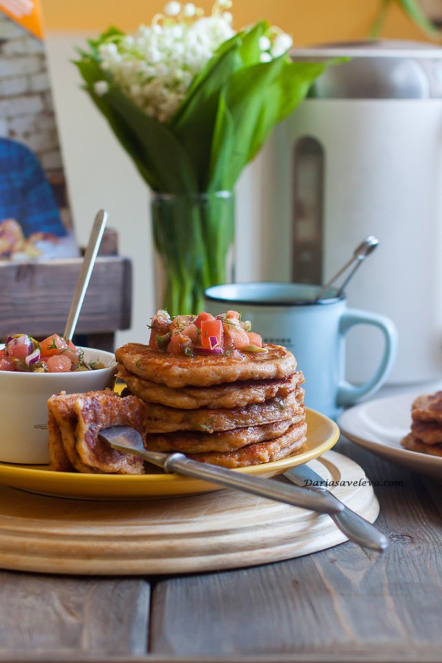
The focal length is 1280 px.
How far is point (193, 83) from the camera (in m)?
0.961
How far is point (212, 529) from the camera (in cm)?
64.3
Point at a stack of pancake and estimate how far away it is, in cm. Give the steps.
Position in the image: (219, 402)
Opposite edges: (118, 376), (304, 420)
Size in pixels = √((304 - 118)² + (420 - 376)²) = 191 px
Real size ≈ 10.2 cm
Depth = focal length · real size / size in pixels = 1280 · 10.2 / 191 = 68.4 cm
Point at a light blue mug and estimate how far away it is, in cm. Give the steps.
Position in the image: (308, 335)
Opposite edges: (214, 285), (381, 383)
Size in pixels = √((381 - 214)² + (383 - 285)²) = 194 px
Real size ≈ 13.2 cm
Depth = focal length · real size / size in pixels = 1280 · 13.2 / 194 = 87.1 cm
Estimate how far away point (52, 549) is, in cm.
63.3
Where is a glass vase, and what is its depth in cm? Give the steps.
Position in the image: (191, 246)
Opposite edges: (179, 312), (202, 194)
Size in pixels = √((202 - 179)² + (312 - 194)²) = 120 px
Real size ≈ 9.6 cm
Depth = focal length · real size / size in pixels = 1280 · 9.6 / 120 = 102.4 cm
